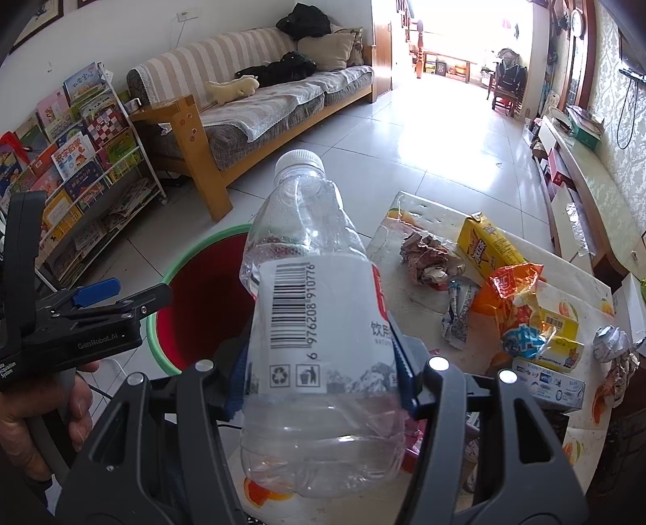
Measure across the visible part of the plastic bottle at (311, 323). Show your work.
True size ~ 4.6 cm
Endpoints: (253, 324), (387, 323)
Apparent size = sqrt((387 - 253)**2 + (324 - 323)**2) = 134 px
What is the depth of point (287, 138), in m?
1.269
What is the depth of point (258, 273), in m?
0.096
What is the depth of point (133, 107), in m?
0.868
